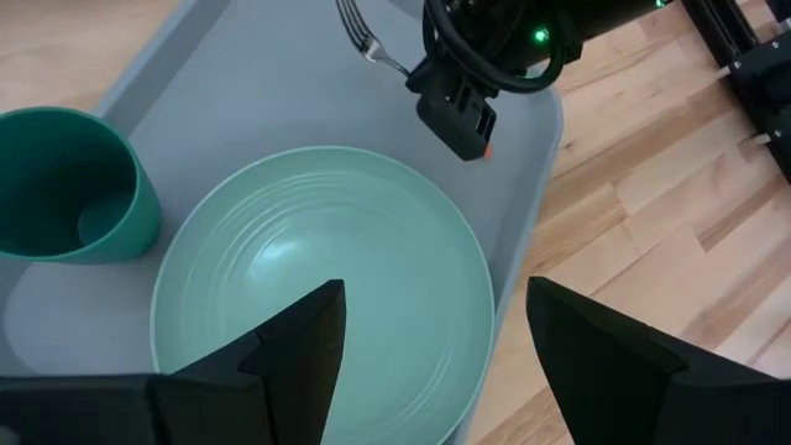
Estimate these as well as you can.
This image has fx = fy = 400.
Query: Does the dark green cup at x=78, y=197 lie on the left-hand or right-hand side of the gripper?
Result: From what I can see, left.
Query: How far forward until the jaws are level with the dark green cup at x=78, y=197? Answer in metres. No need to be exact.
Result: Approximately 0.17 m.
